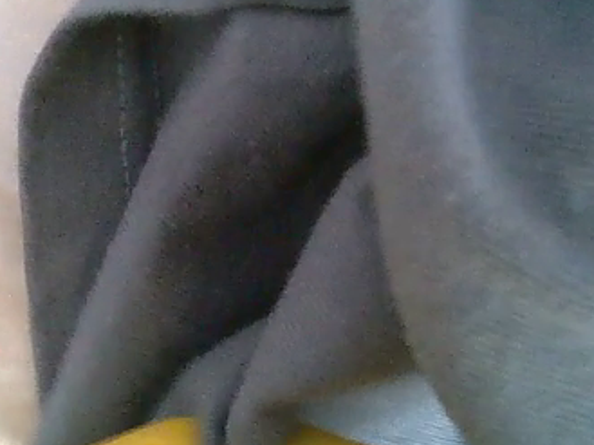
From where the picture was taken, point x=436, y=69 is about 65 millimeters away.
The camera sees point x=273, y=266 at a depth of 92 millimeters.
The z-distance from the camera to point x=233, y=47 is 84 millimeters.
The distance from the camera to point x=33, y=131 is 93 millimeters.
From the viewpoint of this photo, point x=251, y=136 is 84 millimeters away.
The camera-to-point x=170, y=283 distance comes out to 88 millimeters.
